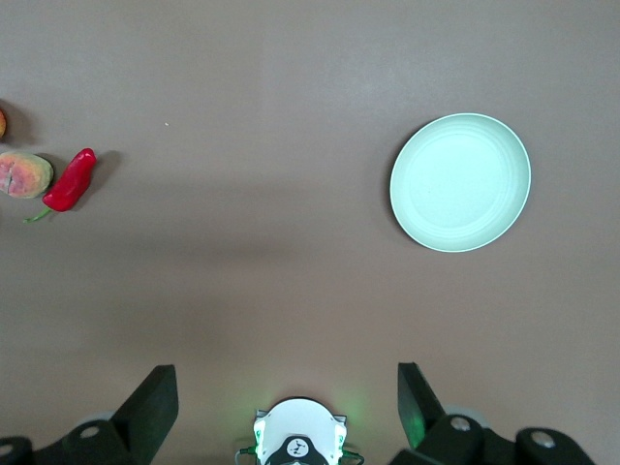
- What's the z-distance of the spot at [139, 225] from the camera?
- 0.656 m
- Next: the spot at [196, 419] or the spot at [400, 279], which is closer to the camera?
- the spot at [400, 279]
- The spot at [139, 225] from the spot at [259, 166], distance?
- 0.239 m
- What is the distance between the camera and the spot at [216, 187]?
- 0.633 m
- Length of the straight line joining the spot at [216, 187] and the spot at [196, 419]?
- 0.491 m
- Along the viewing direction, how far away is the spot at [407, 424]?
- 0.135 m
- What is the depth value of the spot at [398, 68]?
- 0.570 m
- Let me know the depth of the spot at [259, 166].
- 0.620 m
